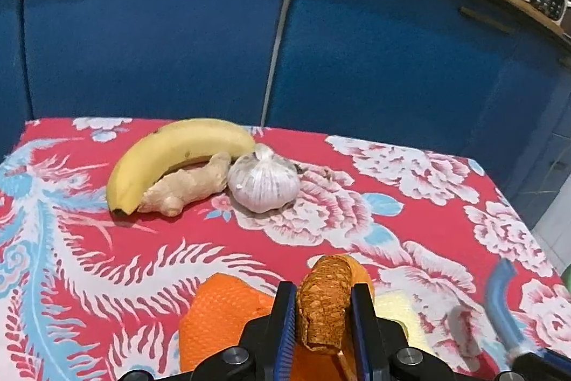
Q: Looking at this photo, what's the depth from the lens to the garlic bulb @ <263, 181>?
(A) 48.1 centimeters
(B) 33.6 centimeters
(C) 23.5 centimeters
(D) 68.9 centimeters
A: C
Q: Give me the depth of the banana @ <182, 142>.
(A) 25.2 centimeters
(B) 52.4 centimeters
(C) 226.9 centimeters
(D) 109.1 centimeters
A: A
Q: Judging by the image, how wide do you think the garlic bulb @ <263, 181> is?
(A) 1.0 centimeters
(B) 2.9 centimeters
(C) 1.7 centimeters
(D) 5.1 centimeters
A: D
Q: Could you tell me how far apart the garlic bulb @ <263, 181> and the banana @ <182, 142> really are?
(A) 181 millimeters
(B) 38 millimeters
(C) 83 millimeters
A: C
